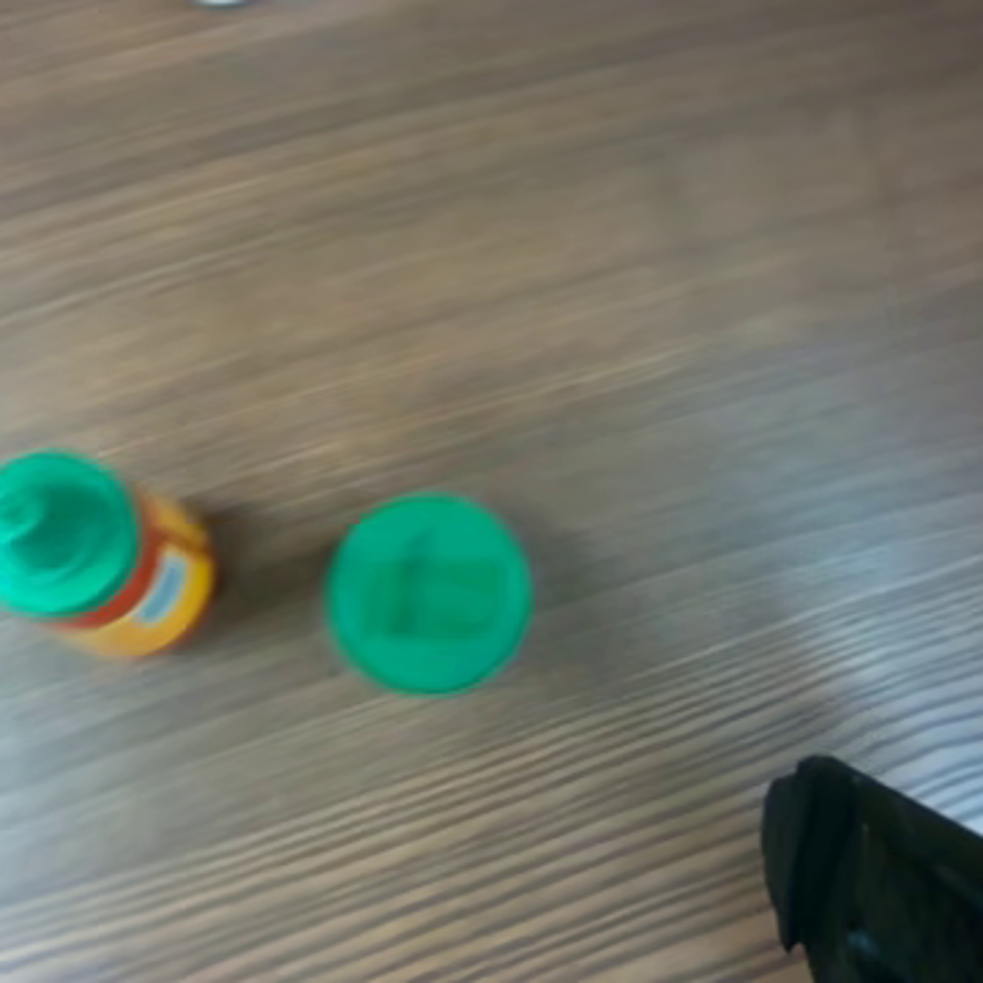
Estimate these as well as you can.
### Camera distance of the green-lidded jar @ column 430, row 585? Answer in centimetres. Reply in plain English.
From the viewpoint of this photo, the green-lidded jar @ column 430, row 585 is 28.6 cm away.

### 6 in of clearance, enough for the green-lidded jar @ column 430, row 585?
yes

